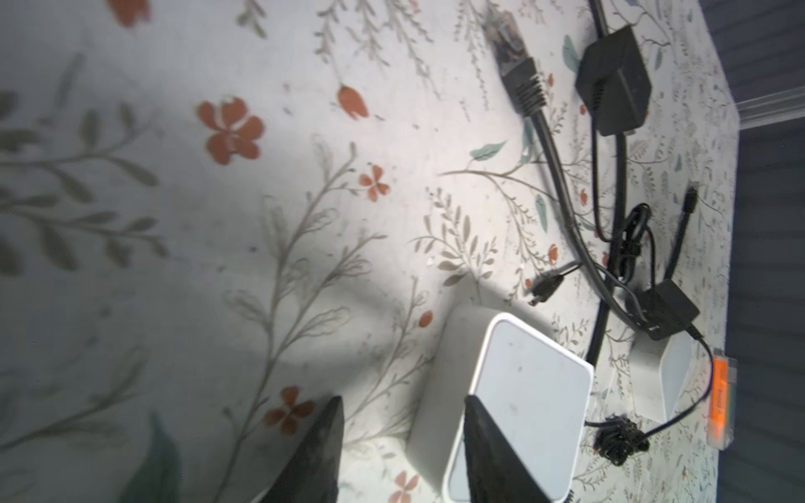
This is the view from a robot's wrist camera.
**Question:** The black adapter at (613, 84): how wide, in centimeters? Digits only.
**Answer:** 4.4

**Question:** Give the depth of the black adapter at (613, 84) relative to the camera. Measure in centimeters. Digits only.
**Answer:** 17.3

